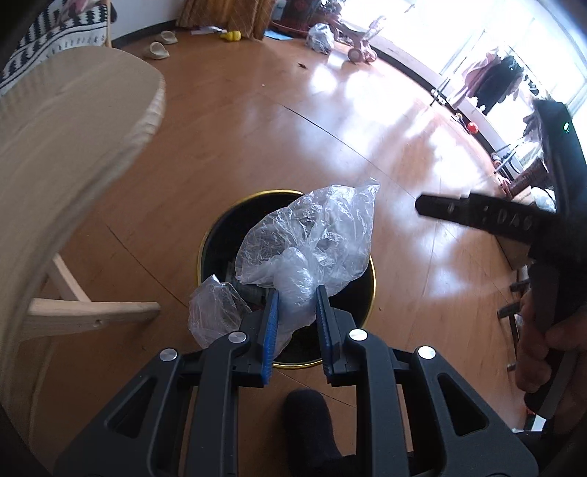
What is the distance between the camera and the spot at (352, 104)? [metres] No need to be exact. The depth is 1.05 metres.
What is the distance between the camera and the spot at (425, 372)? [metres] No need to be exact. The depth is 0.05 metres.
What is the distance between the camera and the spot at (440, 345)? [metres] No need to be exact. The depth is 0.60 metres.
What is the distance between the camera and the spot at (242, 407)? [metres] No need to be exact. The depth is 0.39 metres.
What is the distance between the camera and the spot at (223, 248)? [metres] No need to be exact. The depth is 0.34 metres.
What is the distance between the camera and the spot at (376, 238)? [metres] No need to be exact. The depth is 0.69 metres.
